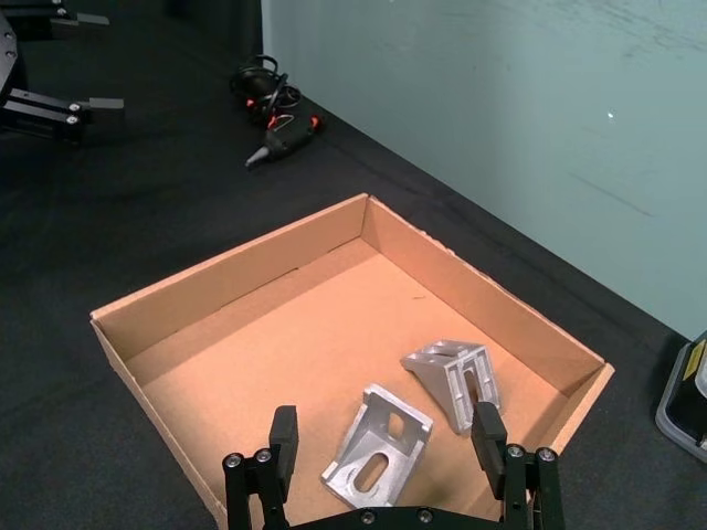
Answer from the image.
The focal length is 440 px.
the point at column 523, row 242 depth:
38cm
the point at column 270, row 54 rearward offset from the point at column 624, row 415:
71cm
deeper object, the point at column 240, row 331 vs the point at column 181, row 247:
The point at column 181, row 247
